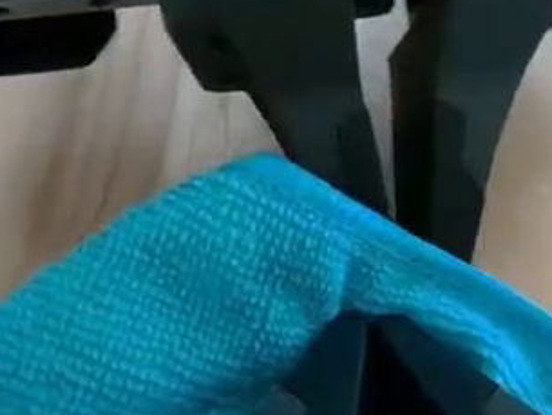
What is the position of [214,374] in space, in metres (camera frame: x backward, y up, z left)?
(-0.110, -0.031, 0.011)

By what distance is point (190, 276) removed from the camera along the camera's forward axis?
0.376 ft

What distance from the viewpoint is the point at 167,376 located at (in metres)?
0.109

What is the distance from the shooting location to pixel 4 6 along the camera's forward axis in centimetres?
11.1

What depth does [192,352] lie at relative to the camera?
0.111 meters

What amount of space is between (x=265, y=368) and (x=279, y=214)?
0.030 m

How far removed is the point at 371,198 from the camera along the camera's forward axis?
0.120 metres

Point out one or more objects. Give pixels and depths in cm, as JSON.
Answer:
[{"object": "cloth", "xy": [165, 334], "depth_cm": 11.1}]

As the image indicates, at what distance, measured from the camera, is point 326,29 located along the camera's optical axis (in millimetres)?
108

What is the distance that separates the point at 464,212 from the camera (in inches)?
4.59

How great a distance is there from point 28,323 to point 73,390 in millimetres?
15

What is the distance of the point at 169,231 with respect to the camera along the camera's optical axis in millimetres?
116

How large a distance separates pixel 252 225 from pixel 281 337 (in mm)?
22

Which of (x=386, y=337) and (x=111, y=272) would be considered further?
(x=111, y=272)

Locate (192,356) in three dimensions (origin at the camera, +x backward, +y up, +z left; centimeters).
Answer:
(-11.0, -2.8, 1.5)

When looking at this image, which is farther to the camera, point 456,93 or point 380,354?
point 456,93
